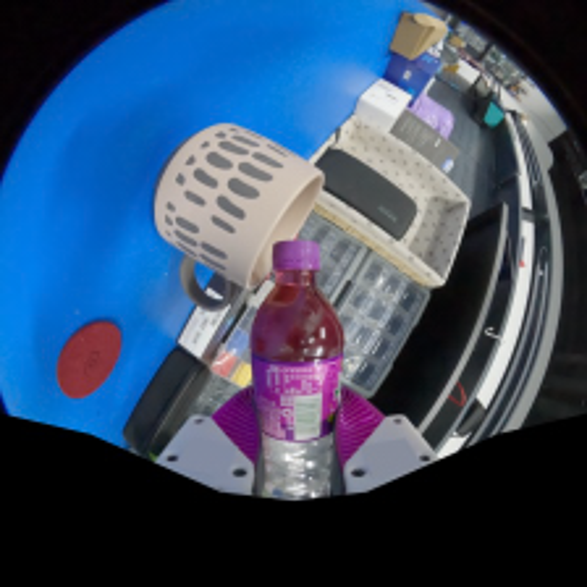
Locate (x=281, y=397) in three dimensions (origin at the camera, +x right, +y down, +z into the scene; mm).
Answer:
(-6, 51, 104)

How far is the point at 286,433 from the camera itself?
0.339ft

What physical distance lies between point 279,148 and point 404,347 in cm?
60.4

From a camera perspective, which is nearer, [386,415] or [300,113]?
[300,113]

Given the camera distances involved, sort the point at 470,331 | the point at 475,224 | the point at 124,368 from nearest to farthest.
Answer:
the point at 124,368 → the point at 470,331 → the point at 475,224

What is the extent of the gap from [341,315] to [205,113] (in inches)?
16.45

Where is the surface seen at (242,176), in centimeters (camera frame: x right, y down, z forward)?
(-2.7, -5.9, 10.5)

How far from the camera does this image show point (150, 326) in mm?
219

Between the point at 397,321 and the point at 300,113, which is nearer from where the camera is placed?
the point at 300,113

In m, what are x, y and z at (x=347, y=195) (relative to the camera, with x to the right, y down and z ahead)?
(0.095, -0.176, 0.381)

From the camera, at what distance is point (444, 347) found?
39.6 centimetres

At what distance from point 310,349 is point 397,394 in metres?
0.477

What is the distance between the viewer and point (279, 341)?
0.104 m

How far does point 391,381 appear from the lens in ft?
1.730

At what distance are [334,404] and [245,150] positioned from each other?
14.7cm

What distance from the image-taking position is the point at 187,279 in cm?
18.5

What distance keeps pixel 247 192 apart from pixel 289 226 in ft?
0.282

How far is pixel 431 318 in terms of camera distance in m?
0.522

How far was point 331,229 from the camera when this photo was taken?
0.468m

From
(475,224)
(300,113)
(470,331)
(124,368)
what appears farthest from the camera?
(475,224)

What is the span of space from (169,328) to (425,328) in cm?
56.6

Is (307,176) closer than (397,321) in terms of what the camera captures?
Yes

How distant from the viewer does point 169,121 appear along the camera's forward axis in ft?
0.289
